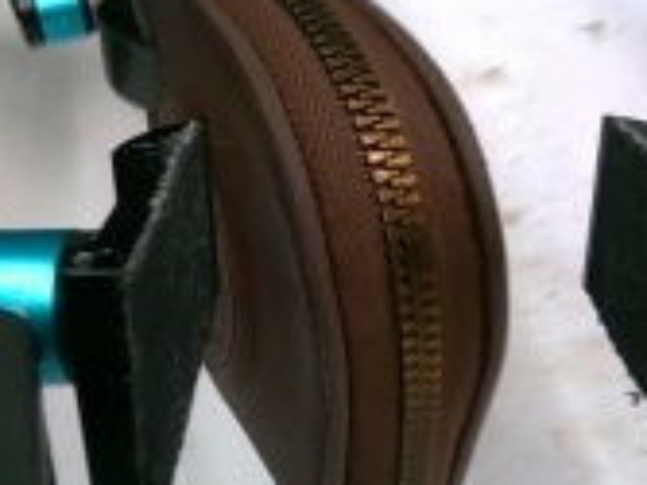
<question>Of the spot at pixel <292, 246> and the spot at pixel <187, 448>, which lies nearer to the camera?</question>
<answer>For the spot at pixel <292, 246> versus the spot at pixel <187, 448>, closer to the camera is the spot at pixel <292, 246>.</answer>
<question>How far is the zipper at <400, 250> from me, looking through this camera?</question>
<answer>The distance from the camera to the zipper at <400, 250> is 97 millimeters.</answer>
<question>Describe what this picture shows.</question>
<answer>A brown case with a brass-coloured zipper sits between the black jaws of a gripper with shiny teal parts, against a pale surface.</answer>
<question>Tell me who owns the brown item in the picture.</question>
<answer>The photo can't show who owns the brown item.</answer>
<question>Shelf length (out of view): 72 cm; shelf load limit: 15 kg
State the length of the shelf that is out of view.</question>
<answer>The shelf is 72 cm long.</answer>
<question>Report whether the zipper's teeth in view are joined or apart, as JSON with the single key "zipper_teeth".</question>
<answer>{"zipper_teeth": "joined"}</answer>
